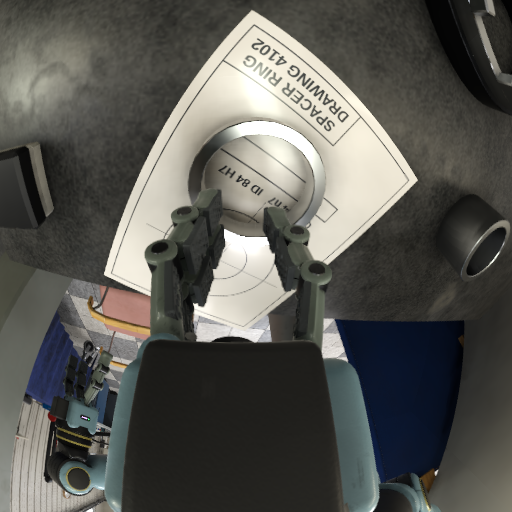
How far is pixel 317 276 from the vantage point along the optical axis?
0.10 meters

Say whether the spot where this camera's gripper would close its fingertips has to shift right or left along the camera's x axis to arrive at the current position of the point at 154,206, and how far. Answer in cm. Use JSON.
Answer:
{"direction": "left", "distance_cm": 8.1}

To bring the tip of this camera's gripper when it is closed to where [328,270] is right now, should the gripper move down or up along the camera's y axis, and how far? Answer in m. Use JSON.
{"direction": "down", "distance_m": 0.026}

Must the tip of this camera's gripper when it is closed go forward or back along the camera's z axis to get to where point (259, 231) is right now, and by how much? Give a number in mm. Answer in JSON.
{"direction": "forward", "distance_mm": 52}

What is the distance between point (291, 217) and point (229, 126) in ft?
0.30

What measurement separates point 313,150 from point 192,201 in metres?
0.10

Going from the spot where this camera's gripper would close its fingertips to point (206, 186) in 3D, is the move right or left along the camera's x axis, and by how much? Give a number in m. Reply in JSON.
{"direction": "left", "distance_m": 0.032}

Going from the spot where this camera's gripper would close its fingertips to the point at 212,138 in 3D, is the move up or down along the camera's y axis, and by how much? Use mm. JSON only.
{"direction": "up", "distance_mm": 57}

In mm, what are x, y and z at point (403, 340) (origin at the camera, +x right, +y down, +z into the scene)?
(838, 480, 1059)

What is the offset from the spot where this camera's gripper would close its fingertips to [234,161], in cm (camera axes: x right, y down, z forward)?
(-0.9, -5.4, 2.4)

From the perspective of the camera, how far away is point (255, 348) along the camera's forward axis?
0.04 meters

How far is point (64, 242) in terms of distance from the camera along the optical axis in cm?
19.8

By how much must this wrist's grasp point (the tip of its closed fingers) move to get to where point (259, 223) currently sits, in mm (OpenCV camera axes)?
(11, -10, 62)

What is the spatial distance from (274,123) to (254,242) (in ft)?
0.32

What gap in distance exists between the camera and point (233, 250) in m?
0.23

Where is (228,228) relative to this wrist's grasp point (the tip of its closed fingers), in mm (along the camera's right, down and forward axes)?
(-14, -3, 43)

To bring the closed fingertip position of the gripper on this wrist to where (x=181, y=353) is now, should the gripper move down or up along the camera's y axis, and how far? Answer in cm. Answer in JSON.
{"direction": "down", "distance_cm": 3.5}

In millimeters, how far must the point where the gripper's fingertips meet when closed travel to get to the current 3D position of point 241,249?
83

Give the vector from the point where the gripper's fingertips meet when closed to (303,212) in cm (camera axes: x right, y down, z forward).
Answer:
(4.6, -1.6, 3.6)

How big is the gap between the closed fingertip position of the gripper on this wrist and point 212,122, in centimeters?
8.1
